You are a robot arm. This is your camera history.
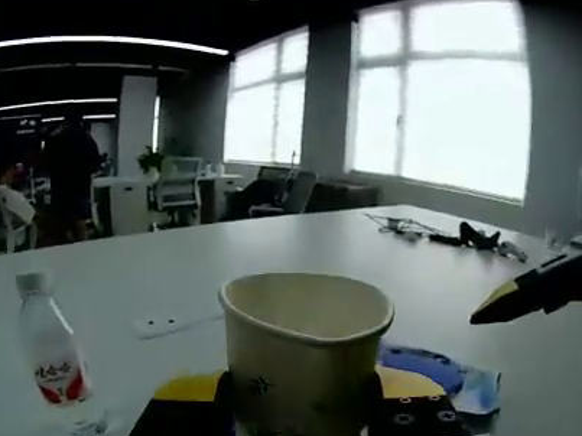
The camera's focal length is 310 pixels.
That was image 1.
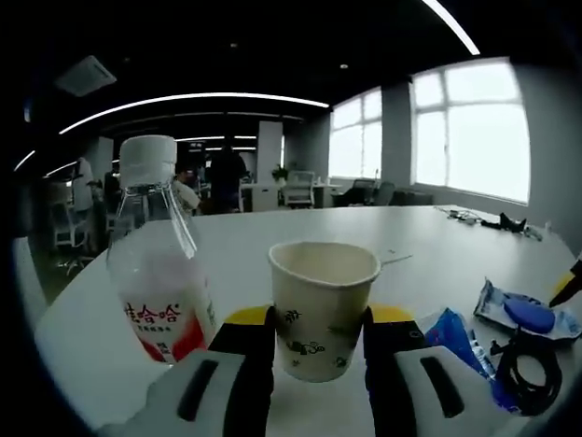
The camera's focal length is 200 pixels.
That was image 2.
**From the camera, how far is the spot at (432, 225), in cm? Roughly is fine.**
Roughly 62 cm.

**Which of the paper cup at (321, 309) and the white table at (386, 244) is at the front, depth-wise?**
The paper cup.

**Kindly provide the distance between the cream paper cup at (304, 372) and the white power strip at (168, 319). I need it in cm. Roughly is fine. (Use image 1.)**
Roughly 43 cm.

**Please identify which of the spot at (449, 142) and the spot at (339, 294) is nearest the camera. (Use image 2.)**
The spot at (339, 294).

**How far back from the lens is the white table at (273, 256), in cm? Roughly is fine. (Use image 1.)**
Roughly 78 cm.

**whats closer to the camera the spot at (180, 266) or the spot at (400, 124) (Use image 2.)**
The spot at (180, 266).

